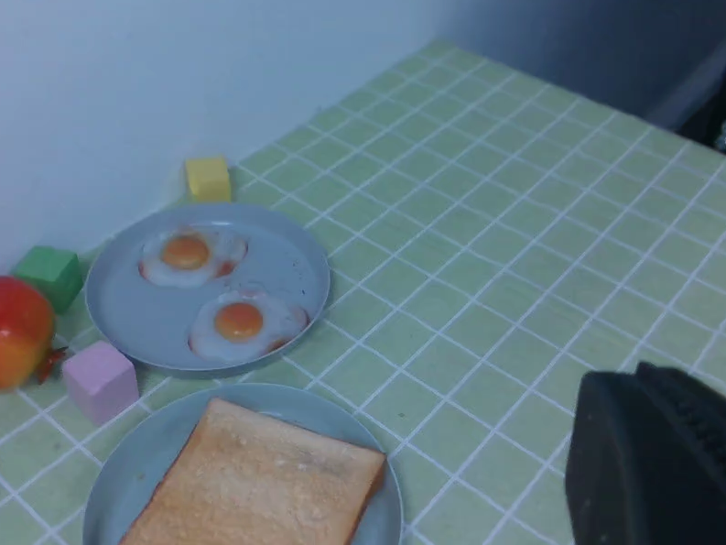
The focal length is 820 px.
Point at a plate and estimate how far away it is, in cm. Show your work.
Location: (142, 312)
Endpoints: (86, 290), (328, 290)
Apparent size = 328 - 86 = 242 px
True size: about 18.5 cm
Distance from the camera = focal length * true size / apparent size = 820 * 18.5 / 242 = 62.7 cm
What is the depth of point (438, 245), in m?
0.699
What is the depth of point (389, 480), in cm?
50.6
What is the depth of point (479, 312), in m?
0.639
